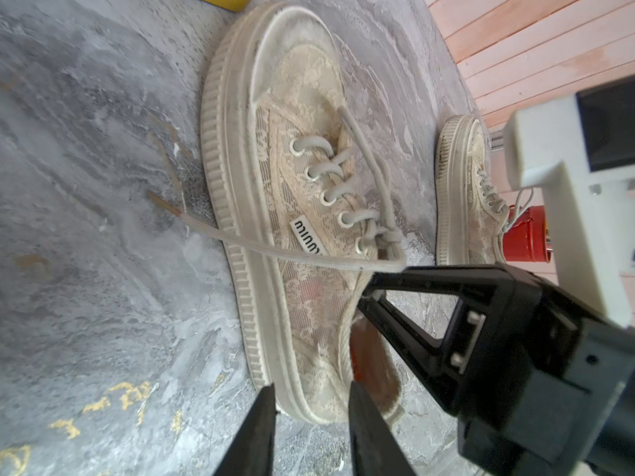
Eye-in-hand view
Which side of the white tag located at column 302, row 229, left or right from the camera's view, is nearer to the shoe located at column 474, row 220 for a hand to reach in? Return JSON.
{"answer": "right"}
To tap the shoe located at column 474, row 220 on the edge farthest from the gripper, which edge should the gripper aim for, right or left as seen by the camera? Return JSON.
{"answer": "right"}
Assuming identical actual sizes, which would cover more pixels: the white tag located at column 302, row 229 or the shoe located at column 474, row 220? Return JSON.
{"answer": "the white tag"}
